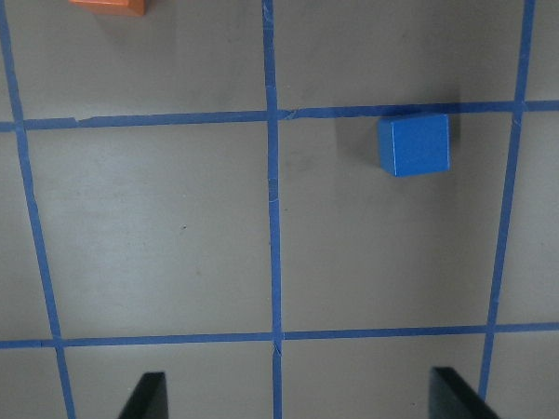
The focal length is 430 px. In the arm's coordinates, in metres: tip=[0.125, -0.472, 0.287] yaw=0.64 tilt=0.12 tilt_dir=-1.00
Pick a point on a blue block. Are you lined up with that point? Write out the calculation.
Blue block: pixel (415, 143)
Going straight down, the gripper lands at: (278, 219)
Gap right in the image: about 0.119 m
Gap up in the image: about 0.077 m
Image right, in the arm's axes = (cos(yaw), sin(yaw)) = (cos(0.64), sin(0.64)) = (0.802, 0.597)
Image up, in the arm's axes = (-sin(yaw), cos(yaw)) = (-0.597, 0.802)
Move = gap right * image right + gap up * image up = 0.119 * (0.802, 0.597) + 0.077 * (-0.597, 0.802) = (0.049, 0.133) m
Target = tip + move = (0.125, -0.472) + (0.049, 0.133) = (0.174, -0.339) m
Distance to move = sqrt(0.049^2 + 0.133^2) = 0.142 m
Lined up (within 0.02 m)? 0.142 >= 0.02, so no
